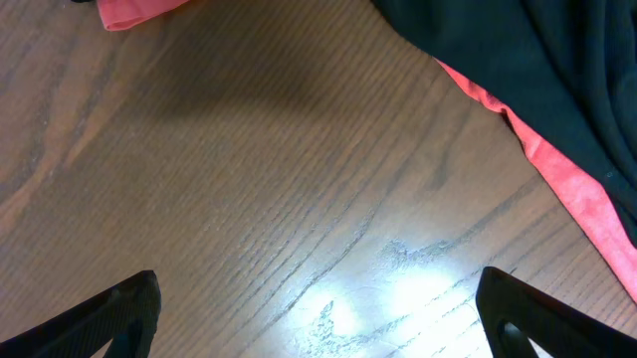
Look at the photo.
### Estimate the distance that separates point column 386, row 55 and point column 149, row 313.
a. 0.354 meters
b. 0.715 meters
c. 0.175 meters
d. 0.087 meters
c

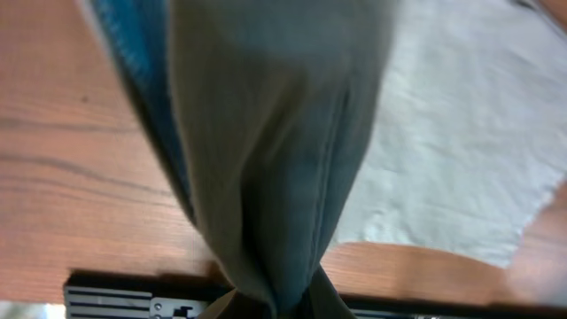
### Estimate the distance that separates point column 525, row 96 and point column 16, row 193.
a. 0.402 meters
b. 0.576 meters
b

